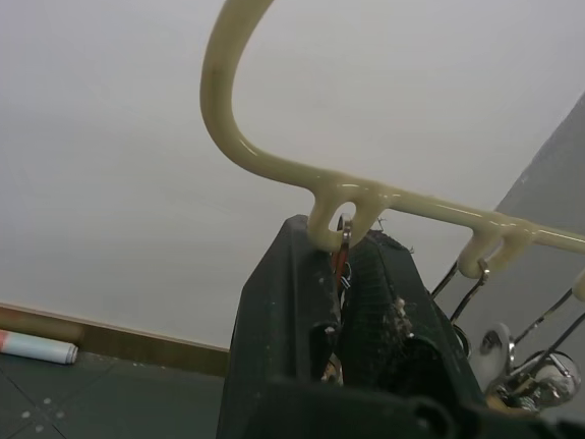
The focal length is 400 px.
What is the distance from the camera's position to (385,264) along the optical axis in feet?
0.242

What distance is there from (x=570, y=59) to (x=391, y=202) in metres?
0.665

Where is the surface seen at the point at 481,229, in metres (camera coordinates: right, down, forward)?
(0.040, 0.002, 0.084)

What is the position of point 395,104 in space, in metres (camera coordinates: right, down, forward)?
(0.151, -0.169, 0.585)

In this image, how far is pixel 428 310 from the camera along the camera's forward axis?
6.7 centimetres

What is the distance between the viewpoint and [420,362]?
6.3cm

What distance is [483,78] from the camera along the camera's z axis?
57.5 cm

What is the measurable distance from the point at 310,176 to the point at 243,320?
0.028m

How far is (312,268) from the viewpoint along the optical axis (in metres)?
0.071

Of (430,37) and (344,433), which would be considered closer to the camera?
(344,433)

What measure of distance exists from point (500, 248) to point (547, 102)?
646mm

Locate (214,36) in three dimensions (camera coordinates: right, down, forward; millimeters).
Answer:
(-12, -29, 62)

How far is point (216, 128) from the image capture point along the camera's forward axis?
6.5 cm

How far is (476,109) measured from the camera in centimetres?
60.0

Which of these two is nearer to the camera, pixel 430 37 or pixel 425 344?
pixel 425 344

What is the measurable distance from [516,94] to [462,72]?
9.9 cm

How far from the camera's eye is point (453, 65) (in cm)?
55.9

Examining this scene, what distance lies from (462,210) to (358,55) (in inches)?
20.27

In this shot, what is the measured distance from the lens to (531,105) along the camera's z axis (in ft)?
1.981

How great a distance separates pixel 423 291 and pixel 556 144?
2.228 ft
